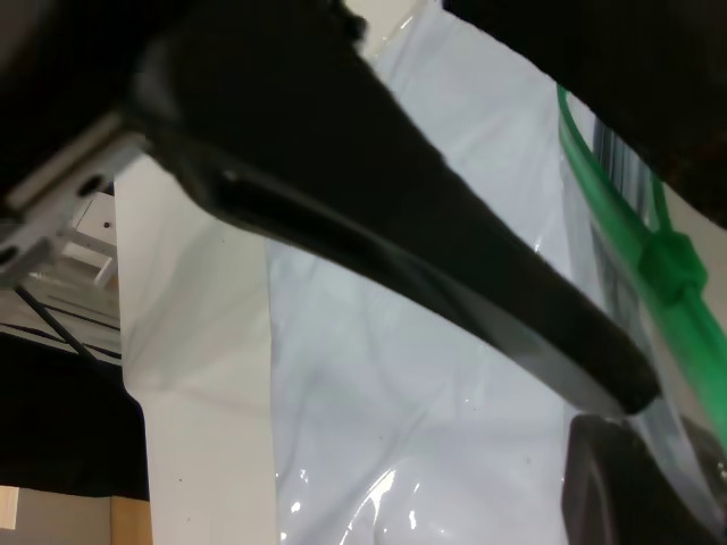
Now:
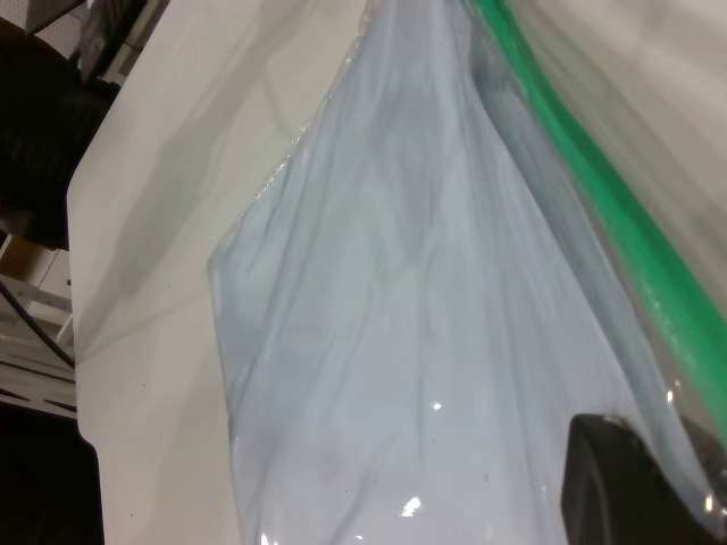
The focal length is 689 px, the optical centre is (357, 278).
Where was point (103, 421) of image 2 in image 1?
[151, 377]
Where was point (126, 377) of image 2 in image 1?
[176, 333]
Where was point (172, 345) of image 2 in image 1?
[226, 304]
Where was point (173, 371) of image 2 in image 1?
[227, 332]
